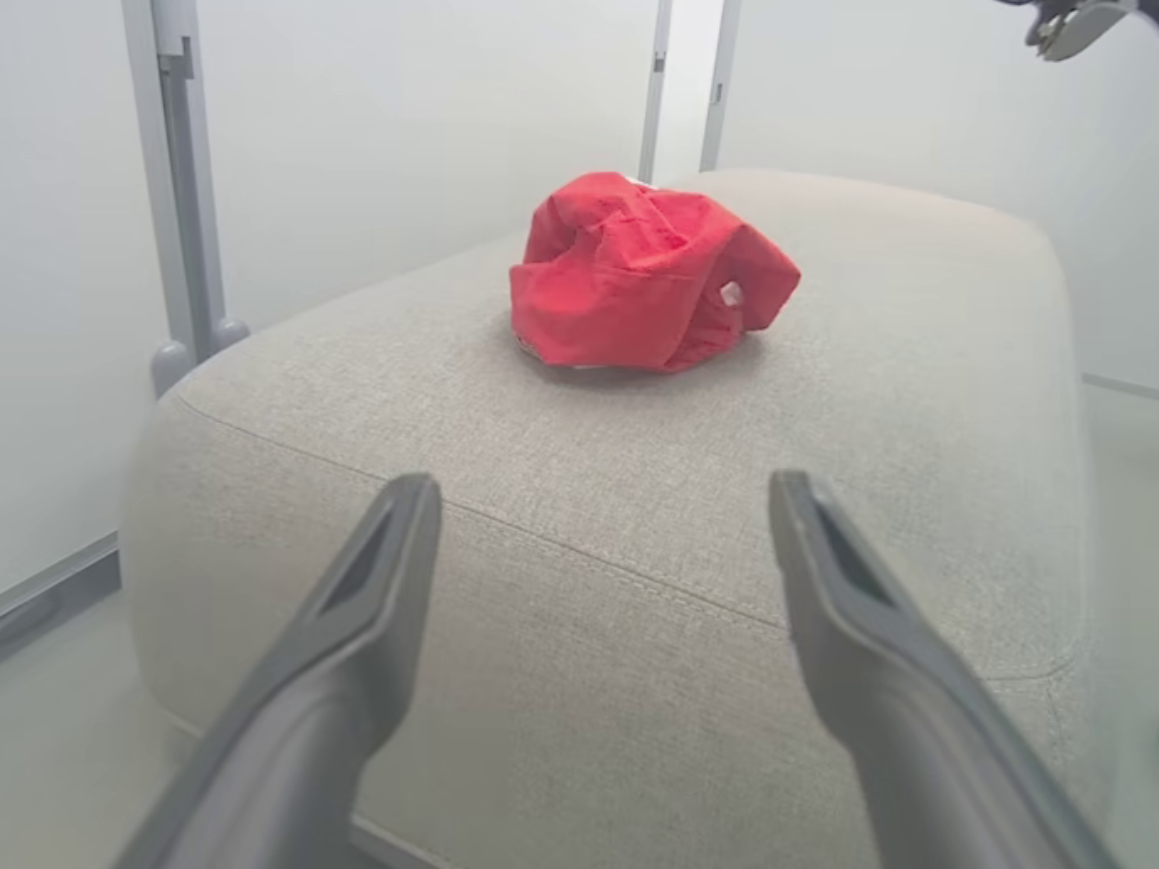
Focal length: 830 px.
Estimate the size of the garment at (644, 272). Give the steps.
Real size ≈ 16.0 cm
Opposite edges: (520, 265), (797, 282)
Size in the image = sqrt((797 - 520)^2 + (282 - 265)^2) = 278 px
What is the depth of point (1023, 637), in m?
0.336
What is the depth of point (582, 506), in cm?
38.2
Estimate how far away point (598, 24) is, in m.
1.311
